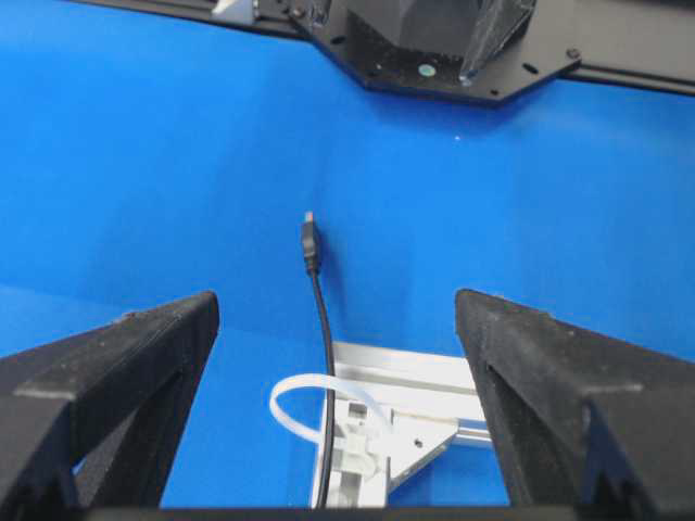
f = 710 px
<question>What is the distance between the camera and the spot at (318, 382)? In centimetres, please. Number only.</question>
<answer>23.0</answer>
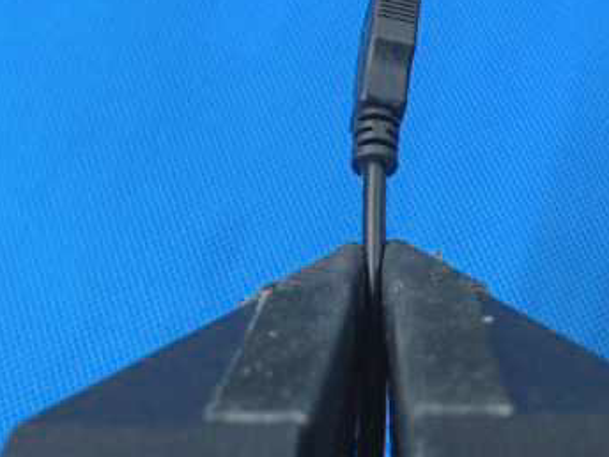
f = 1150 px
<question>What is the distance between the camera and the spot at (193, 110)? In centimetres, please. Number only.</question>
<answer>24.8</answer>
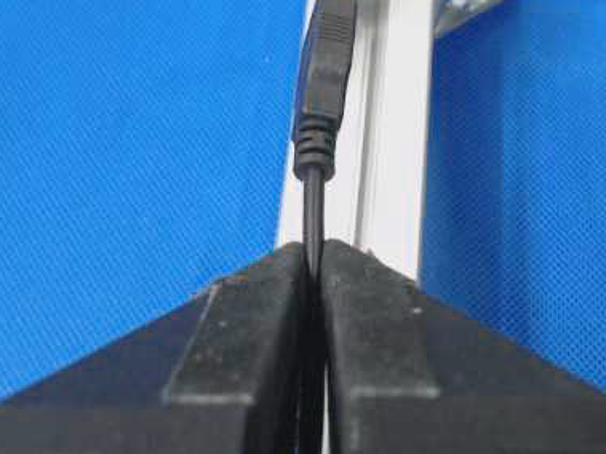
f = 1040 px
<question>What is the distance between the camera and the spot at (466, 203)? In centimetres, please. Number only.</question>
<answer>23.4</answer>
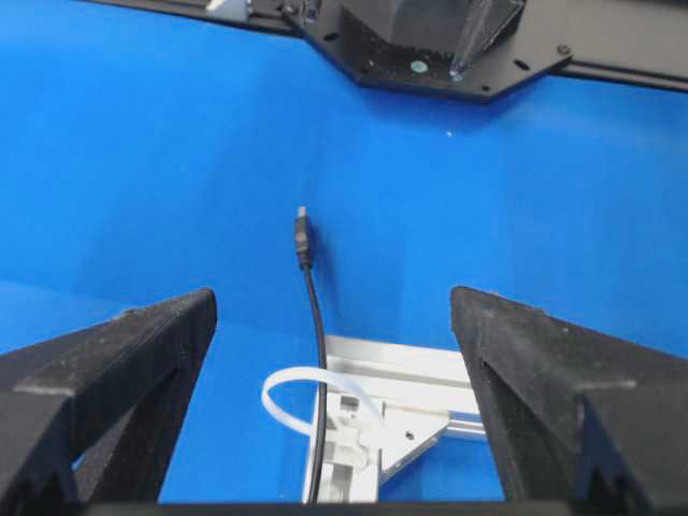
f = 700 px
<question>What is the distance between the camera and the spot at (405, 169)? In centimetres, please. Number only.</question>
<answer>38.2</answer>
